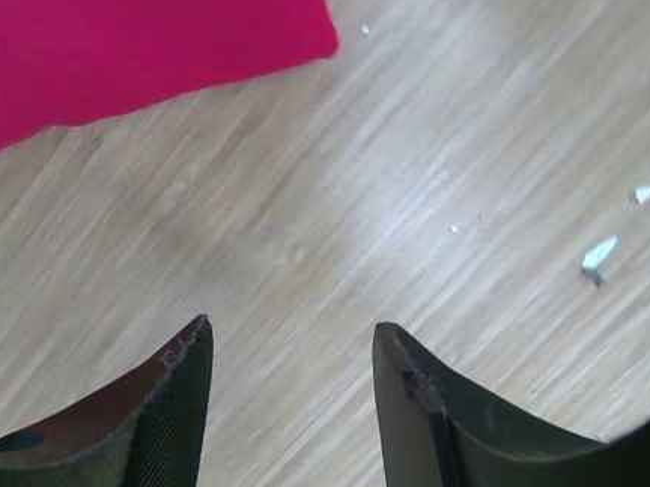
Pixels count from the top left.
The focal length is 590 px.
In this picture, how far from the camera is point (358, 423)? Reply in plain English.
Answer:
The camera is 25.4 cm from point (358, 423).
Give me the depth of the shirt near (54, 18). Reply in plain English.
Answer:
That's 19.1 cm.
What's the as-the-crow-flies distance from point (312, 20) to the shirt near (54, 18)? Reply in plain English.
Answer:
They're about 8.4 cm apart.
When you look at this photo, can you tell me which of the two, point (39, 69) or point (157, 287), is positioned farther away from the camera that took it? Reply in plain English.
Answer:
Farther: point (157, 287)
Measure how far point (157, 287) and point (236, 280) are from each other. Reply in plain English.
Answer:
Estimated: 3.2 cm.
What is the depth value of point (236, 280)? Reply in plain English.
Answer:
Roughly 23.4 cm.
